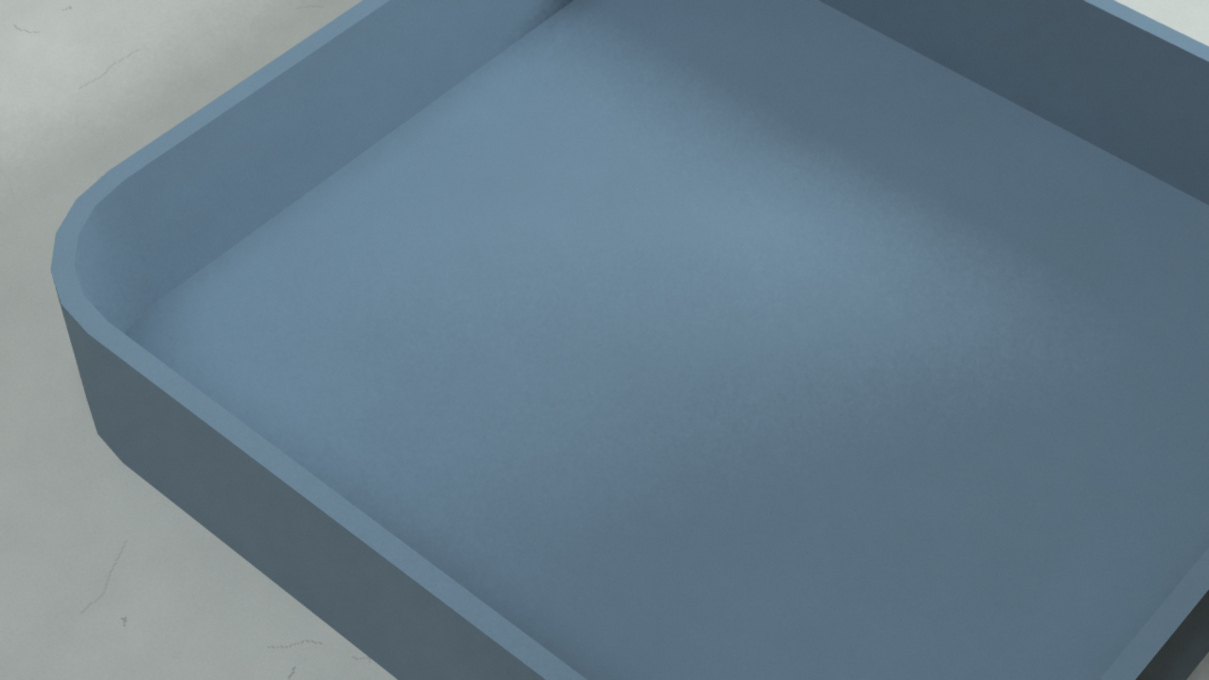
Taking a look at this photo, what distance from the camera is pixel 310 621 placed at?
550 mm

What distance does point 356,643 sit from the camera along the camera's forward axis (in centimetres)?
54.3

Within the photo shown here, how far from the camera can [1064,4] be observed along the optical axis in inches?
25.38

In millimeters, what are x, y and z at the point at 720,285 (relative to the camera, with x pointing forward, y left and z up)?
(628, -35, 16)

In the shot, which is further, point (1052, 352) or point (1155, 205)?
point (1155, 205)

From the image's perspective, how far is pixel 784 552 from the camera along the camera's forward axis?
22.13 inches

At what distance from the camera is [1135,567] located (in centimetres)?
56.0

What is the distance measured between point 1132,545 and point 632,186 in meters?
0.194

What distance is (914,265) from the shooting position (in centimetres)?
63.4

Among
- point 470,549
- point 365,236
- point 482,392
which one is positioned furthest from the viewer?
point 365,236

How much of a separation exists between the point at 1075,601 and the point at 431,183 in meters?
0.240

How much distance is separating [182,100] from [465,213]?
11.1cm

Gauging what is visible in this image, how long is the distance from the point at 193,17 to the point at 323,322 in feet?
0.512

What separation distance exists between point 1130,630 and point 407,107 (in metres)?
0.283

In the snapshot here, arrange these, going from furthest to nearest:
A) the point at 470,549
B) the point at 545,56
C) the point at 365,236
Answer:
the point at 545,56, the point at 365,236, the point at 470,549

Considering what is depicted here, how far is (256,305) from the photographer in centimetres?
62.1

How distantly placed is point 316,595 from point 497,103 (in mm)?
206

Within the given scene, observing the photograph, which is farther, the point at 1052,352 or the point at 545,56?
the point at 545,56

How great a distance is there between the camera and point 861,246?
639 mm

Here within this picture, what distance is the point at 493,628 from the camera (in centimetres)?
48.4

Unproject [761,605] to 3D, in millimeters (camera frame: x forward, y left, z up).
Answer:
(550, -42, -71)

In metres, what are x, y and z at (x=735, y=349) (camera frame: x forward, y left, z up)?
(0.611, -0.039, -0.003)

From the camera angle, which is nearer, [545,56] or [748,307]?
[748,307]
